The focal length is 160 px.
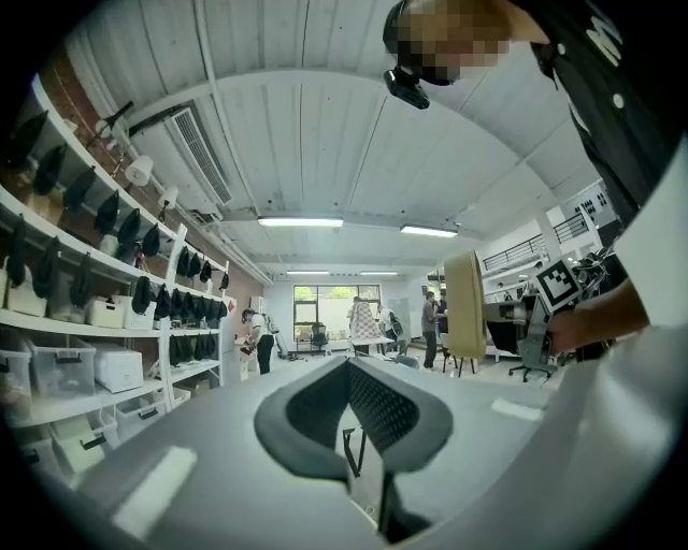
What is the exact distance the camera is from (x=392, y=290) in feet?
17.105

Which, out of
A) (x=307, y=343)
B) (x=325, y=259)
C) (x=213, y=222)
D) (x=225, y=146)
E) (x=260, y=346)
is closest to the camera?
(x=225, y=146)

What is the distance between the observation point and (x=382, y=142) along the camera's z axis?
142.1 cm

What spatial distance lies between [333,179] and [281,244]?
7.154 feet

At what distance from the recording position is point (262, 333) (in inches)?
100.62

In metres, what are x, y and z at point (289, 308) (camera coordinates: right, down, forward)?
(-1.855, 1.047, 5.010)

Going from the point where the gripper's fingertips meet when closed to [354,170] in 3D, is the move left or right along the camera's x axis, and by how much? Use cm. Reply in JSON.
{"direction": "right", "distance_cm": 7.9}

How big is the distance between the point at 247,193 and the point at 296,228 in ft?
3.949

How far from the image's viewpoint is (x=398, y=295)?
520.4 cm

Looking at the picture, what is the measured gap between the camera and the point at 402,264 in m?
4.666

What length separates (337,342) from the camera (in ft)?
17.111

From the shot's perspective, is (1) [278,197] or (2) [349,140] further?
(1) [278,197]

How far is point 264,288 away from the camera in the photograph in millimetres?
5064

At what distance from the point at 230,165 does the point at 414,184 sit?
2.410 m

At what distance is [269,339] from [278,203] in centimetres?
233.6

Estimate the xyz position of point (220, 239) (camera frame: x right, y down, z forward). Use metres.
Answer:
(-2.144, -0.640, 2.310)

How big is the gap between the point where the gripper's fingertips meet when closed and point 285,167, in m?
2.186

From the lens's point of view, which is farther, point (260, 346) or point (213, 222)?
point (260, 346)

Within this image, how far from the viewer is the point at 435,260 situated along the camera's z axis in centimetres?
488.2

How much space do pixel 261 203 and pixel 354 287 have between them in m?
3.687

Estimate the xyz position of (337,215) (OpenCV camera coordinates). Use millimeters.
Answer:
(-171, -1029, 2612)

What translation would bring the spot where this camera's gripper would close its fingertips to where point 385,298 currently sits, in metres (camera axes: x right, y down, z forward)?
(1.232, 0.650, 5.043)

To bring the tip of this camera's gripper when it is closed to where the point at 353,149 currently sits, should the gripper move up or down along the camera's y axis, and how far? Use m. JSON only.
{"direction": "up", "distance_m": 1.457}

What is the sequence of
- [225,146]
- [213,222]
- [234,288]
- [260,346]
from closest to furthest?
[225,146] < [213,222] < [260,346] < [234,288]

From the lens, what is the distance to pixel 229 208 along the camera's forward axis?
2.202 m

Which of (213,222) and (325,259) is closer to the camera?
(213,222)

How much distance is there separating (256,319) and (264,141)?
2.607 metres
